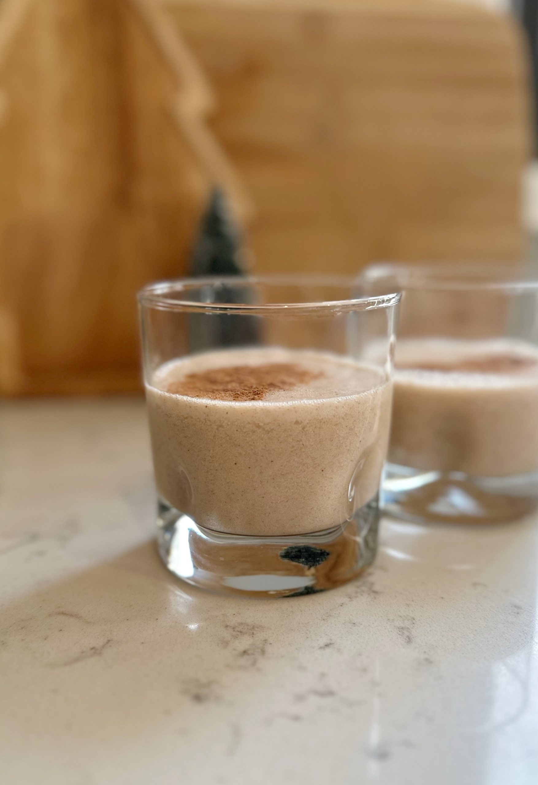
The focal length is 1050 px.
The ground cinnamon located at [242, 381] lies at roughly 33.9cm from the camera.
Seen from the camera, the thick glass base located at [267, 555] lies at a depth of 32.5cm.
The glass rim located at [283, 308] sits 31.1cm from the camera.
A straight line from the ground cinnamon located at [242, 381] to the thick glass base located at [267, 555] would be 5.6cm long.
The drinking glass located at [268, 428] has a depth from the camera of 31.4cm.
